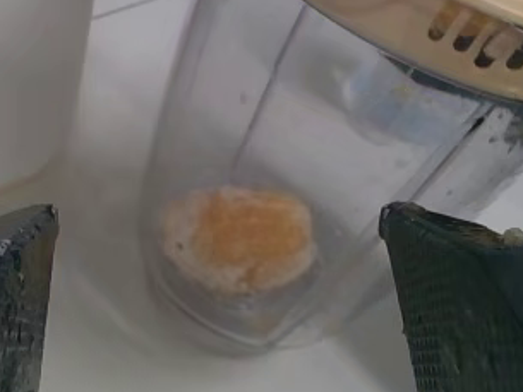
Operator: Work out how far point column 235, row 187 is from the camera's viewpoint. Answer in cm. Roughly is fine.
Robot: Point column 235, row 187 sits about 25 centimeters away.
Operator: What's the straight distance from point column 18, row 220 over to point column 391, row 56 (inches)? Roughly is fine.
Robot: That's roughly 4 inches.
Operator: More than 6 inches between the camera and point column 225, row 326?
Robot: Yes
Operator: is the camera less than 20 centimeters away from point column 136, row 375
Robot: No
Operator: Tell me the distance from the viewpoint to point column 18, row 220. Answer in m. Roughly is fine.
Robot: Roughly 0.09 meters.
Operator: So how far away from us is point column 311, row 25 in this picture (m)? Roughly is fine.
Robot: Close to 0.18 meters.
